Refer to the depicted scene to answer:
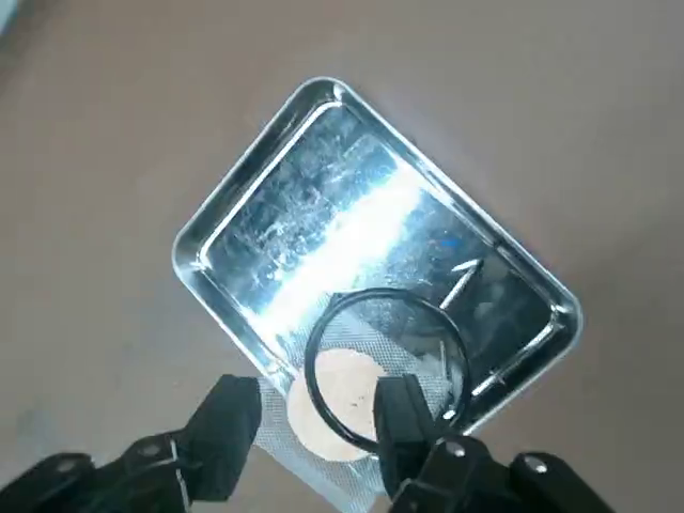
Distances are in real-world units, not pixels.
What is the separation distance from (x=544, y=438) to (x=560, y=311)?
9.2 cm

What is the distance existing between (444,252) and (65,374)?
0.39 meters

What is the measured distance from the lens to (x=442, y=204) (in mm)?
300

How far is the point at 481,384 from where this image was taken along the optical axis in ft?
0.98

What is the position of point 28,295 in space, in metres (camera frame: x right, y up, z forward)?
(-0.322, -0.035, 0.416)

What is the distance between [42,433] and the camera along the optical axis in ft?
1.38

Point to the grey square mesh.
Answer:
[342,395]

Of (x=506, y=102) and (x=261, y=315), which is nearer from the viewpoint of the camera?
(x=506, y=102)

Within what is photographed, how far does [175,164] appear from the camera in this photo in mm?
360

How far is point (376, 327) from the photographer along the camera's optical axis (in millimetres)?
317

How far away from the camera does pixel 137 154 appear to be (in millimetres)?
370

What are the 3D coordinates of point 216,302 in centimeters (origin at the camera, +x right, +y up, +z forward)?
(-10.7, -3.5, 34.3)

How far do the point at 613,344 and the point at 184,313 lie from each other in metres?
0.34

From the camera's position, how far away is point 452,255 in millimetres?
300

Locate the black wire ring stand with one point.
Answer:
(387, 369)

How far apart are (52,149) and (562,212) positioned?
1.487 ft

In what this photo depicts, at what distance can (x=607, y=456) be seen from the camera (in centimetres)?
28.0

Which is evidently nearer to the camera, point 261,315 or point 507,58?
point 507,58

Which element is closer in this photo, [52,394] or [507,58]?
[507,58]
